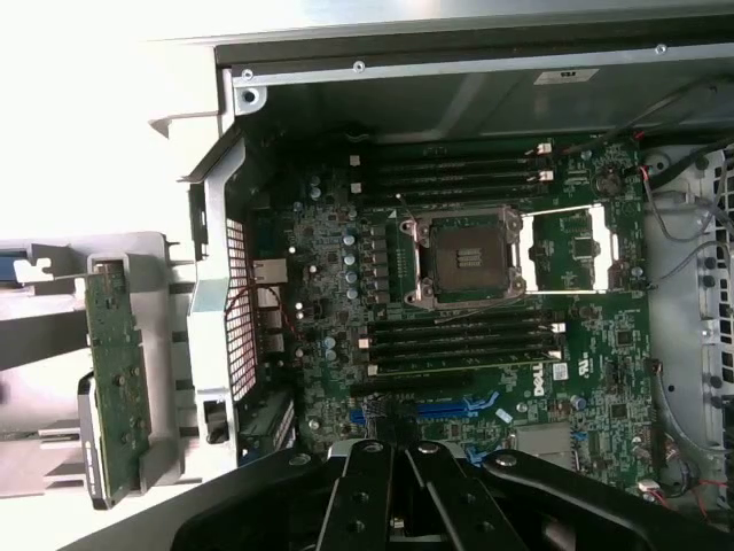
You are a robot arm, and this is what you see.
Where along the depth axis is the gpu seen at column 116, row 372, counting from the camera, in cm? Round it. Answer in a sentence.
From the lens, the gpu seen at column 116, row 372 is about 31 centimetres away.
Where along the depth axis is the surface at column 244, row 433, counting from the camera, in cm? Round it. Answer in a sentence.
From the lens, the surface at column 244, row 433 is about 25 centimetres away.
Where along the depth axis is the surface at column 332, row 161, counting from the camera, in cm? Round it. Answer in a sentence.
From the lens, the surface at column 332, row 161 is about 35 centimetres away.
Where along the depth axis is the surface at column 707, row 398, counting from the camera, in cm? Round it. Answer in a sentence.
From the lens, the surface at column 707, row 398 is about 37 centimetres away.
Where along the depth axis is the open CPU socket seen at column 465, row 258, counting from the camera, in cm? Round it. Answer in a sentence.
From the lens, the open CPU socket seen at column 465, row 258 is about 35 centimetres away.
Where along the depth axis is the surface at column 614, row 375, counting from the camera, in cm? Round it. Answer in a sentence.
From the lens, the surface at column 614, row 375 is about 35 centimetres away.
